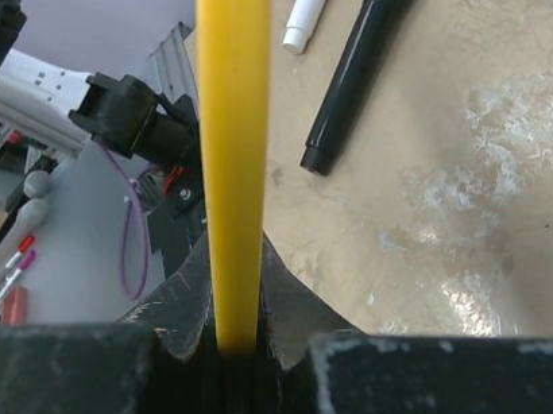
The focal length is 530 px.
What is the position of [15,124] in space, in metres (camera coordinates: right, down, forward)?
(-0.442, -0.138, 0.862)

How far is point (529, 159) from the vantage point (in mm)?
378

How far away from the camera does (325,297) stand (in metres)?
0.457

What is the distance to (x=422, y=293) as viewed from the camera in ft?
1.304

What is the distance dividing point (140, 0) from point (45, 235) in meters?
0.442

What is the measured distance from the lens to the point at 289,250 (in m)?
0.506

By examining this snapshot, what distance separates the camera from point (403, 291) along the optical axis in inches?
16.04

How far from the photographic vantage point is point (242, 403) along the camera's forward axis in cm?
9.5

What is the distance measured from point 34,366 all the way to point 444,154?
0.425m

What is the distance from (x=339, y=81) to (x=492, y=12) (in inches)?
5.59

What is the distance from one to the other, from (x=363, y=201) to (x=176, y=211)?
27.2 cm

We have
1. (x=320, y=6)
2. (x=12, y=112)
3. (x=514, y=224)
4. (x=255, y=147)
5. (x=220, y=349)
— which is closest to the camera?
(x=255, y=147)

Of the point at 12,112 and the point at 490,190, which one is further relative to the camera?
the point at 12,112

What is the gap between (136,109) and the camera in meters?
0.601

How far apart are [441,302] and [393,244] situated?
6.3cm

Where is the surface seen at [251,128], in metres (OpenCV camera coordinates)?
(-0.003, -0.009, 0.060)

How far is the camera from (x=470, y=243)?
1.266 ft

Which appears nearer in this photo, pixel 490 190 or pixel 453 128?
pixel 490 190

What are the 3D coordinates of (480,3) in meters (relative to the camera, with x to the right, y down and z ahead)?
(0.177, -0.176, 0.457)

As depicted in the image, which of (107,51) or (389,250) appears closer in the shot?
(389,250)

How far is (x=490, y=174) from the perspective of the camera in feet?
1.294

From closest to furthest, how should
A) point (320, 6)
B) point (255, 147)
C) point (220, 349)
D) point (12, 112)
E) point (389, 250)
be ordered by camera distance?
point (255, 147) < point (220, 349) < point (389, 250) < point (320, 6) < point (12, 112)

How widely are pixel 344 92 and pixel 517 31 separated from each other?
0.151 metres
